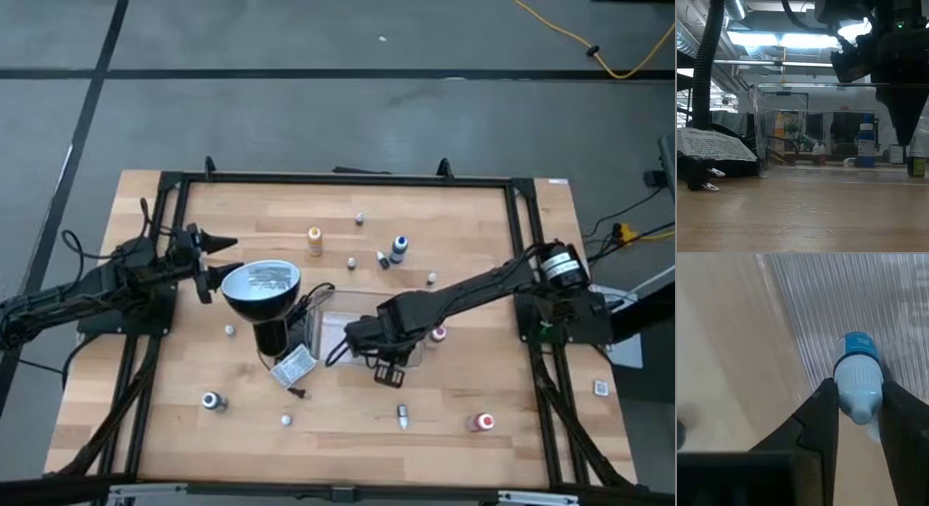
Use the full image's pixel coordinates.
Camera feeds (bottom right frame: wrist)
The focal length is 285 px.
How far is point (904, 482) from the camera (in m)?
0.076
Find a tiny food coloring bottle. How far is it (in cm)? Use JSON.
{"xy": [856, 369], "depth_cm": 9.7}
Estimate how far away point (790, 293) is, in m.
0.136
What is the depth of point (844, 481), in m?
0.181
